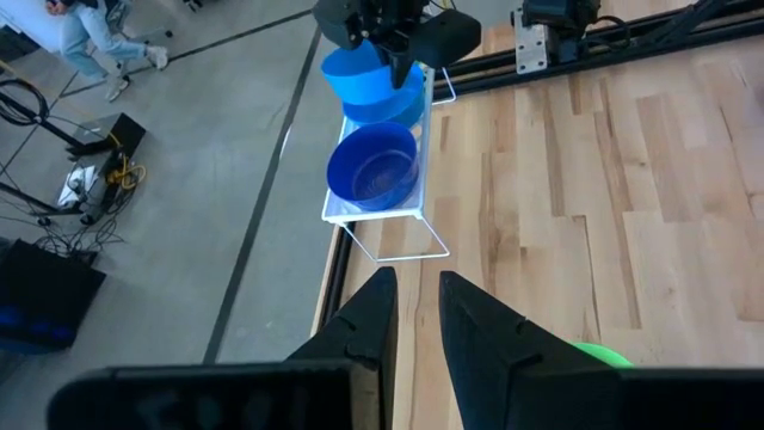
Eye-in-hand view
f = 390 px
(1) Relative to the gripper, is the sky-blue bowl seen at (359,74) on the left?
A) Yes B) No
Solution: A) Yes
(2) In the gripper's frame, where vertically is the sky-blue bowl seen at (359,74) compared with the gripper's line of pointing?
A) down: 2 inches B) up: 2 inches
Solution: B) up: 2 inches
